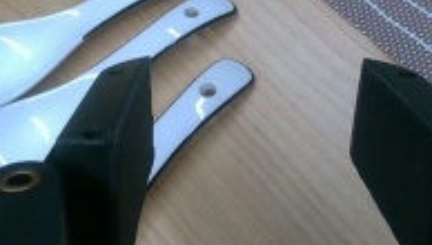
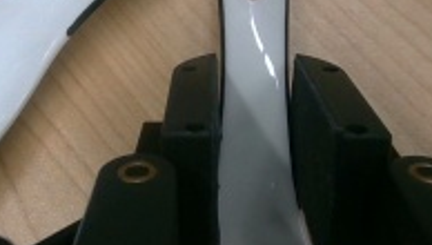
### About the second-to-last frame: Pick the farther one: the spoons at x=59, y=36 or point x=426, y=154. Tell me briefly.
Probably the spoons at x=59, y=36.

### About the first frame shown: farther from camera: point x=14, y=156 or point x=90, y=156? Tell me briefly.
Point x=14, y=156.

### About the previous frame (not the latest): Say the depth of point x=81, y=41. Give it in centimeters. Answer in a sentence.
Its depth is about 19.9 cm.

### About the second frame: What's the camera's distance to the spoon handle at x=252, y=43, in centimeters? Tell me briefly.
About 9.4 cm.

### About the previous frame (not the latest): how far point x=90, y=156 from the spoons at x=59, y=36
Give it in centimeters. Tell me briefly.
About 14.1 cm.

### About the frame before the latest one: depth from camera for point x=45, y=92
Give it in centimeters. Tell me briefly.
About 18.9 cm from the camera.

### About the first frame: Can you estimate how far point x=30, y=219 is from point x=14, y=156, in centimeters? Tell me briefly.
Around 12.8 cm.

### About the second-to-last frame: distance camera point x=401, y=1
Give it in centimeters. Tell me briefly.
Roughly 19.9 cm from the viewpoint.

